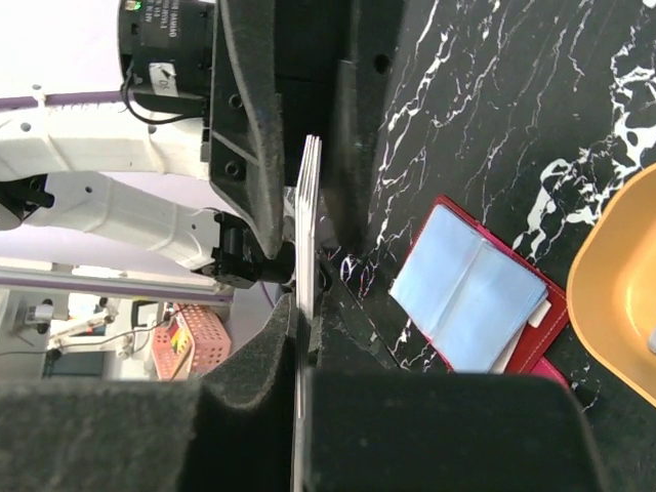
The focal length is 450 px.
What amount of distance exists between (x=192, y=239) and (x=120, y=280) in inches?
16.41

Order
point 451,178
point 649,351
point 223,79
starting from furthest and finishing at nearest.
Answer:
point 451,178 → point 649,351 → point 223,79

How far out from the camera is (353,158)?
16.4 cm

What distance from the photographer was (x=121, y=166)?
1.137 feet

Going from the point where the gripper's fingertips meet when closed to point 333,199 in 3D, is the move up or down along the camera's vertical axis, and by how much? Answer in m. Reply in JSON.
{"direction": "up", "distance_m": 0.038}

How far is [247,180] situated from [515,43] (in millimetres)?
257

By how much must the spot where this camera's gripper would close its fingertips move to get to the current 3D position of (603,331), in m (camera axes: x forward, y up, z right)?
(0.069, -0.024, 0.144)

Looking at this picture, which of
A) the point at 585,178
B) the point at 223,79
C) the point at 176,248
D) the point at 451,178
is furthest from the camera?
the point at 176,248

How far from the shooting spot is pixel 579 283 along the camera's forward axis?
0.221 m

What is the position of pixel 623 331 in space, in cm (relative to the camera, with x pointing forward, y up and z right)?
(22.2, -4.3, 15.0)

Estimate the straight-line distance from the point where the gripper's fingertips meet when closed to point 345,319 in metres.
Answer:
0.364

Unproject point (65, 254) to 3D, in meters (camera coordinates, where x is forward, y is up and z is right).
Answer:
(0.809, -0.016, -0.480)

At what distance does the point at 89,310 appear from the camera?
138.0 cm

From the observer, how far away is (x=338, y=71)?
18.2 cm

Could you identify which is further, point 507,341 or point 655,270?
point 507,341

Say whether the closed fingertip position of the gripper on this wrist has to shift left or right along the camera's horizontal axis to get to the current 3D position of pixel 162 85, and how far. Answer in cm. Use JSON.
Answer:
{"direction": "left", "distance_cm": 9.1}

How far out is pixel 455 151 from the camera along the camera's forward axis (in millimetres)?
379

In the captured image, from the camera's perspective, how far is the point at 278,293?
712 millimetres

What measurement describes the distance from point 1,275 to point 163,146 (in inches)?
25.78

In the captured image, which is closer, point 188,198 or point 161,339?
point 188,198

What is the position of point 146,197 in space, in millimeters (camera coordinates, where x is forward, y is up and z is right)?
(482, 53, -197)

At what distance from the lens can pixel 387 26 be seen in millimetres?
175

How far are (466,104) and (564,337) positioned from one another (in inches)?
8.15

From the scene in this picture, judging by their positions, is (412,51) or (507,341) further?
(412,51)

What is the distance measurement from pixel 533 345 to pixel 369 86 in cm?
19.8

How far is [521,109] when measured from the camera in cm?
32.0

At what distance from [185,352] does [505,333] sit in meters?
0.751
